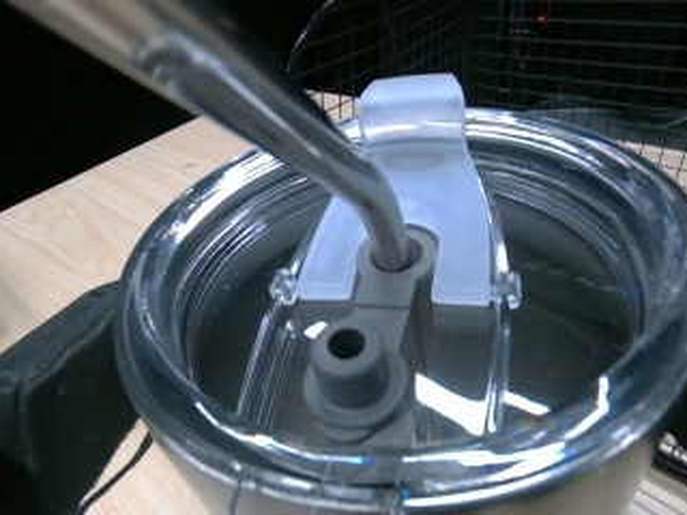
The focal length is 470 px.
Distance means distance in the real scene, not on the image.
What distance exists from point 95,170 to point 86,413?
53.5 centimetres

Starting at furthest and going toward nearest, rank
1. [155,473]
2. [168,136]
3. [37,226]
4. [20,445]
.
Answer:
1. [168,136]
2. [37,226]
3. [155,473]
4. [20,445]

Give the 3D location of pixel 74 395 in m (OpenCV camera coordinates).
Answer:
(-0.037, 0.019, 0.064)

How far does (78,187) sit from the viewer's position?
497 millimetres

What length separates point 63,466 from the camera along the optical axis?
6.3 centimetres

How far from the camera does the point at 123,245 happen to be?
1.281 ft

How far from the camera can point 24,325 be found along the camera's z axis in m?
0.333

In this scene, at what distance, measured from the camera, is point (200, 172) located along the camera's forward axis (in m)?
0.478

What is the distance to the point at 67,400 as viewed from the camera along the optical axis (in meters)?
0.063

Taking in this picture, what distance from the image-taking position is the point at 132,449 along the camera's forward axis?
9.36 inches

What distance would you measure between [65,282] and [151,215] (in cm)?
9.3

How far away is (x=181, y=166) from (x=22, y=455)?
18.70 inches

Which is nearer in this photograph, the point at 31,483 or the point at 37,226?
the point at 31,483

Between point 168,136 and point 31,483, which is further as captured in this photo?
point 168,136

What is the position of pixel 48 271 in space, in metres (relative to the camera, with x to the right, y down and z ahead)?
(-0.242, 0.011, 0.383)

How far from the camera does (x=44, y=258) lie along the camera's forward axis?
400 millimetres

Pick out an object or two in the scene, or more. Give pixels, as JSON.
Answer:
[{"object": "tumbler", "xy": [411, 322]}, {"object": "metal straw", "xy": [250, 97]}]
